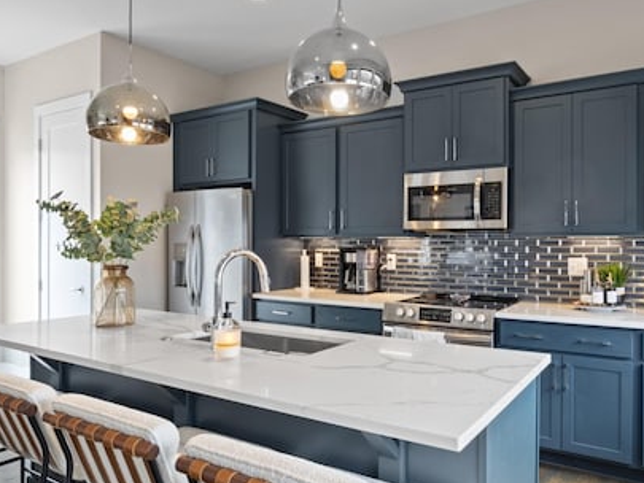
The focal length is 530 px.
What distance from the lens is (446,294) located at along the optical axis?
13.1 ft

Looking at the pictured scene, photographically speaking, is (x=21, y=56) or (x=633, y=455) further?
(x=21, y=56)

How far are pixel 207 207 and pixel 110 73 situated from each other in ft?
4.44

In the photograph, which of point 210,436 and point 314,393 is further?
point 314,393

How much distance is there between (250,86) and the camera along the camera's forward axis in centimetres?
535

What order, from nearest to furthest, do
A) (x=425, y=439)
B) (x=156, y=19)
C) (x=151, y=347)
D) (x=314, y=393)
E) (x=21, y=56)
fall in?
(x=425, y=439) → (x=314, y=393) → (x=151, y=347) → (x=156, y=19) → (x=21, y=56)

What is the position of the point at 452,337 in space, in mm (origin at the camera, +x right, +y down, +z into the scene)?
(833, 612, 3287)

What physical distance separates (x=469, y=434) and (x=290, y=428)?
2.44 feet

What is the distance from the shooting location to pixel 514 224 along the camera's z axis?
346 cm

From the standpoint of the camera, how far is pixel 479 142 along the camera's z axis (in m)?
3.52

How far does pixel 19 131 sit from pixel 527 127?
4.58m

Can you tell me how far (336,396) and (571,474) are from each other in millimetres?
2287

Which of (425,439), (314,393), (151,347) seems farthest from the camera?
(151,347)

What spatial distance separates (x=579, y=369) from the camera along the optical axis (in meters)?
2.91

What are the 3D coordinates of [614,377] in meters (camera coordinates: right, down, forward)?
(1.62, 0.75, 2.79)

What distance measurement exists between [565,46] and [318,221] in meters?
2.28

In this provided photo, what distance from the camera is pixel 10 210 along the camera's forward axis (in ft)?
17.4

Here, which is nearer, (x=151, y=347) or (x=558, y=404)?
(x=151, y=347)

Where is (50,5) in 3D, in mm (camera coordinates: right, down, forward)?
(-1973, -1723, 4023)

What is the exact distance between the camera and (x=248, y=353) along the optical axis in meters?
2.06

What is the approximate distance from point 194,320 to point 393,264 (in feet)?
6.50

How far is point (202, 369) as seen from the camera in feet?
5.92

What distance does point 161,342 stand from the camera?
2.29 m
